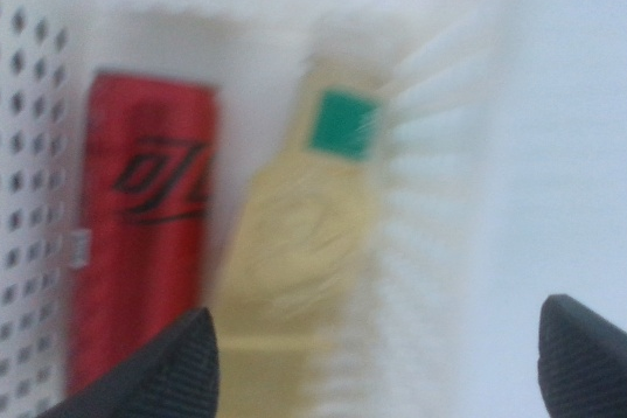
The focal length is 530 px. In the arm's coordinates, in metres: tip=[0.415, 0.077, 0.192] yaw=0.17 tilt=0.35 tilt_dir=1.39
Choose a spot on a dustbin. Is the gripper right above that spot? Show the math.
Dustbin: pixel (23, 173)
Where the gripper would land: (335, 252)
Error right in the image ≈ -0.124 m
Error up in the image ≈ 0.046 m
Image right, in the arm's axes = (cos(yaw), sin(yaw)) = (cos(0.17), sin(0.17)) = (0.986, 0.169)
Image up, in the arm's axes = (-sin(yaw), cos(yaw)) = (-0.169, 0.986)
Move = error right × image right + error up × image up = -0.124 × (0.986, 0.169) + 0.046 × (-0.169, 0.986) = (-0.130, 0.024) m
New position = tip + move = (0.415, 0.077) + (-0.130, 0.024) = (0.285, 0.101) m
Length of the move = √((-0.130)² + 0.024²) = 0.132 m
Lined up (within 0.02 m)? 0.132 ≥ 0.02, so no
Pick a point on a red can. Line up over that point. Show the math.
Red can: pixel (144, 231)
Where the gripper would land: (335, 252)
Error right in the image ≈ -0.082 m
Error up in the image ≈ 0.020 m
Image right, in the arm's axes = (cos(yaw), sin(yaw)) = (cos(0.17), sin(0.17)) = (0.986, 0.169)
Image up, in the arm's axes = (-sin(yaw), cos(yaw)) = (-0.169, 0.986)
Move = error right × image right + error up × image up = -0.082 × (0.986, 0.169) + 0.020 × (-0.169, 0.986) = (-0.084, 0.006) m
New position = tip + move = (0.415, 0.077) + (-0.084, 0.006) = (0.331, 0.083) m
Length of the move = √((-0.084)² + 0.006²) = 0.084 m
Already lined up (within 0.02 m)? 0.084 ≥ 0.02, so no
